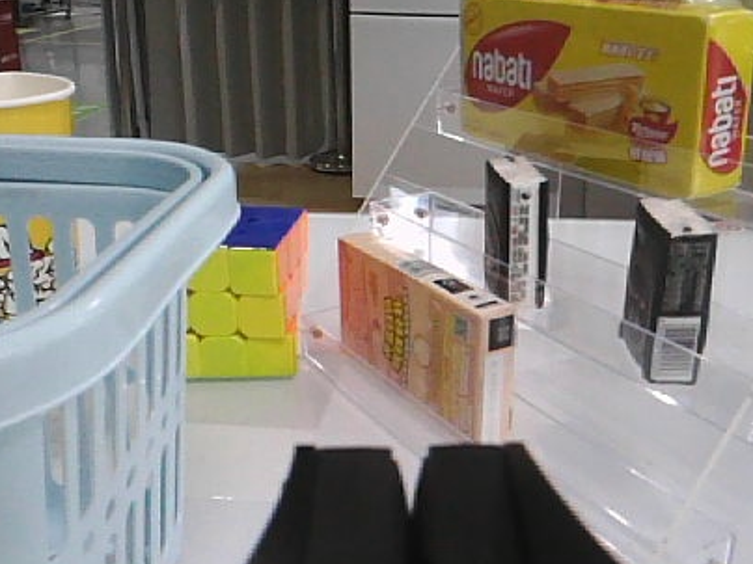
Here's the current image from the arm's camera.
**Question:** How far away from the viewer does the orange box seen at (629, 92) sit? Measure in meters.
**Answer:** 0.472

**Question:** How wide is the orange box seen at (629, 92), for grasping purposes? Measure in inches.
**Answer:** 3.5

